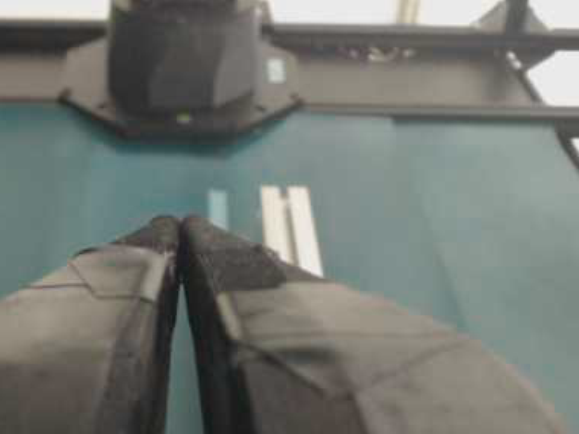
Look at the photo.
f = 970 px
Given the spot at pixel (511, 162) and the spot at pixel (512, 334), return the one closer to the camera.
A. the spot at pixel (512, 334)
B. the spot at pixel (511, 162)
A
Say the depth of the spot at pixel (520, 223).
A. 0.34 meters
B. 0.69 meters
B
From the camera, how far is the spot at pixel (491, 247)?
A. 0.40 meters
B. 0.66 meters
B
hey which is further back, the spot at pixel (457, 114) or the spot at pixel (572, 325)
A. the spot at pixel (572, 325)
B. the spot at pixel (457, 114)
B
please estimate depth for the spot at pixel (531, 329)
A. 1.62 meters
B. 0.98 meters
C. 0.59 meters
C
